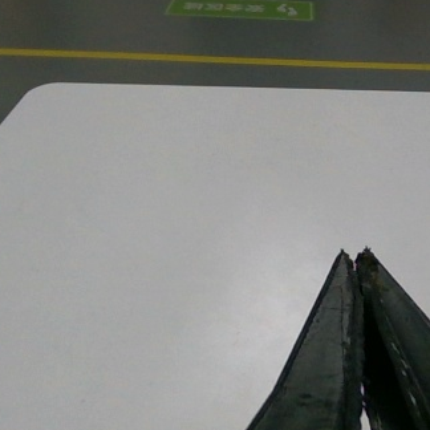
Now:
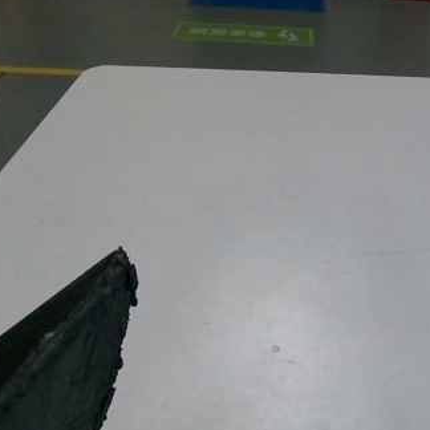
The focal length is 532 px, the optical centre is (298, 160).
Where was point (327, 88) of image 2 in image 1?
[309, 101]
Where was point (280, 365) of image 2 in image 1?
out of view
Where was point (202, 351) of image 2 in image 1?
out of view
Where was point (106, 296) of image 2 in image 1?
on the gripper
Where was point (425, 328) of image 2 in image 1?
out of view
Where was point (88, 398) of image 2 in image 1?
on the gripper
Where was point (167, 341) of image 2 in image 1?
out of view
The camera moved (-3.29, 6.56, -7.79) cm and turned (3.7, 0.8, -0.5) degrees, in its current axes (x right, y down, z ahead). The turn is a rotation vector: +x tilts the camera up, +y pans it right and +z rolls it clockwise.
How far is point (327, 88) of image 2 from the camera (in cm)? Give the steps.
Match in image 1: (309, 101)
Lens distortion: small
Corrected for the turn = (309, 101) rotated by (-3.7, -0.8, 0.5) degrees = (302, 136)
Shift in y = 136 - 88 = 48 px
Pixels from centre = 136 - 160 = -24 px
Depth = (focal length · move down - pixels from centre · move ahead) / shift = (532 · 6.56 - (-24) · (-7.79)) / 48 = (3489.92 - 186.96) / 48 = 3302.96 / 48 = 68.8 cm
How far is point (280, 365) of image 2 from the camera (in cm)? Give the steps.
Match in image 1: out of view, so can't triangulate
Depth by eye ≈ 31.6 cm
